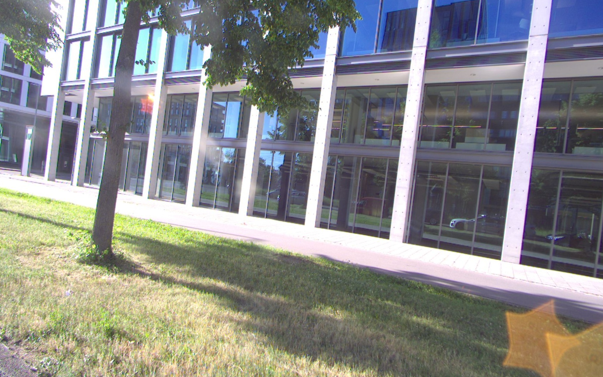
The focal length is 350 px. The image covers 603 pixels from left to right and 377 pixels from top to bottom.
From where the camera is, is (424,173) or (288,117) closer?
(288,117)

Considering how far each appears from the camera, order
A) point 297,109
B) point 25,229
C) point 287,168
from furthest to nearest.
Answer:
point 287,168 > point 25,229 > point 297,109

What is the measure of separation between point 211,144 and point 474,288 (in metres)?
16.9

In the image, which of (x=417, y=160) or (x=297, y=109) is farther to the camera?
(x=417, y=160)

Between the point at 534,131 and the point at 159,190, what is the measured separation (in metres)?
23.1

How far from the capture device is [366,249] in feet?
36.4

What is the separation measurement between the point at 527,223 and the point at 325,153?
8.10 metres

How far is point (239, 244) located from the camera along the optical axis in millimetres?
9100

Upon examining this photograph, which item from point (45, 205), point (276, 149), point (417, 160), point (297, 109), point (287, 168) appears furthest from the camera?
point (287, 168)

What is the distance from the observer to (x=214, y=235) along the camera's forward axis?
410 inches

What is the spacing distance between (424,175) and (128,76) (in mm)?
14254

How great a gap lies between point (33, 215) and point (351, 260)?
319 inches

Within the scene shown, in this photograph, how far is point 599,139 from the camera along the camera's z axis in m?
24.4

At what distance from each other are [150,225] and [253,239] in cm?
311

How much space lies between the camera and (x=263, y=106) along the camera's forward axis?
691 centimetres

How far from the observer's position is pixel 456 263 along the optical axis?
34.6 ft

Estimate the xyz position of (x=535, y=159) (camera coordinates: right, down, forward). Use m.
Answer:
(8.56, -1.02, 13.36)

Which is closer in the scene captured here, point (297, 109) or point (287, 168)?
point (297, 109)

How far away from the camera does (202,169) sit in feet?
63.8

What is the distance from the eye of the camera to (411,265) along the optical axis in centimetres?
943

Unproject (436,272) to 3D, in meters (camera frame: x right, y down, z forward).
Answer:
(3.34, 2.00, 8.92)

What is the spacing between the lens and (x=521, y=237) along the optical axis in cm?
1182

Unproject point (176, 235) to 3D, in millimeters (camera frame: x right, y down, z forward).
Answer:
(-3328, 1185, 9262)
